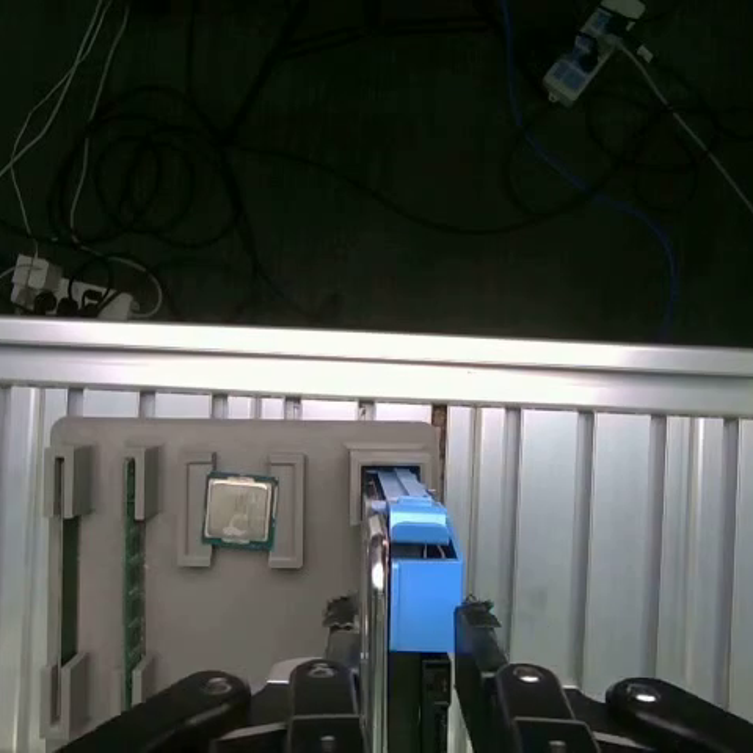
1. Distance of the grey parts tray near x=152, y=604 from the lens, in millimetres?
Looks like 326 mm.
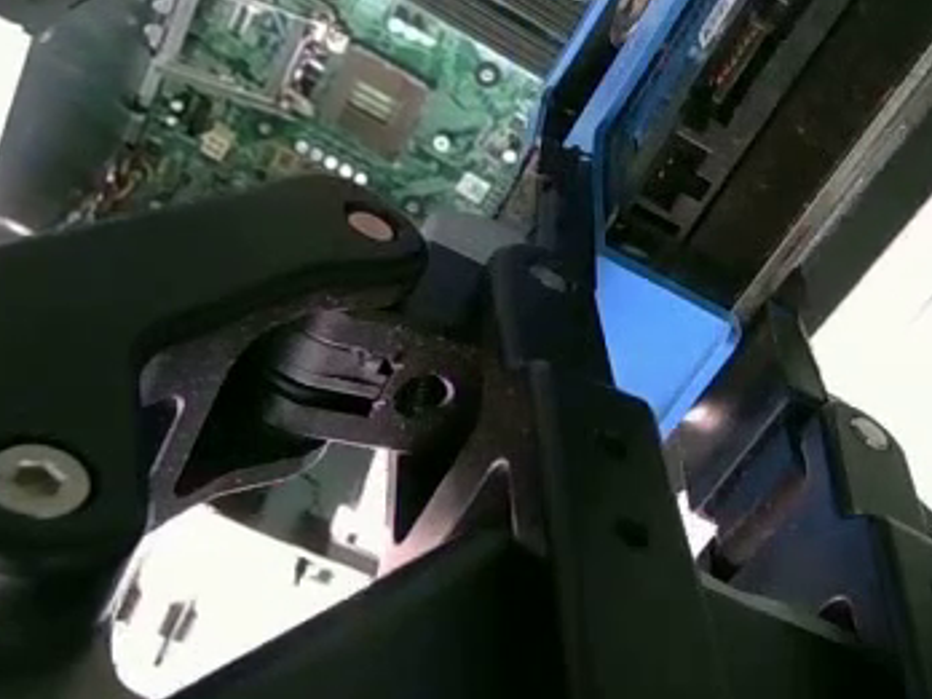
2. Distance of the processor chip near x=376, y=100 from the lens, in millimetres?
Looks like 471 mm.
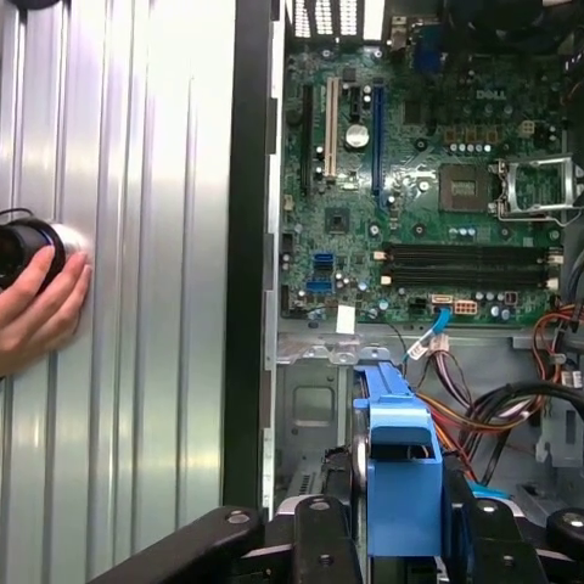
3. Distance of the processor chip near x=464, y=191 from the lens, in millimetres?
Looks like 418 mm.
